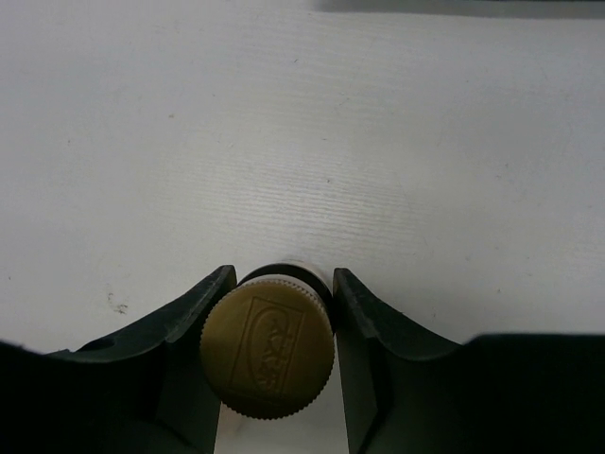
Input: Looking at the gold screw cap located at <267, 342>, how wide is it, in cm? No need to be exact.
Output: Best guess: 3 centimetres.
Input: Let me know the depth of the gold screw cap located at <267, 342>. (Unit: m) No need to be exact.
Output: The camera is 0.08 metres from the gold screw cap located at <267, 342>.
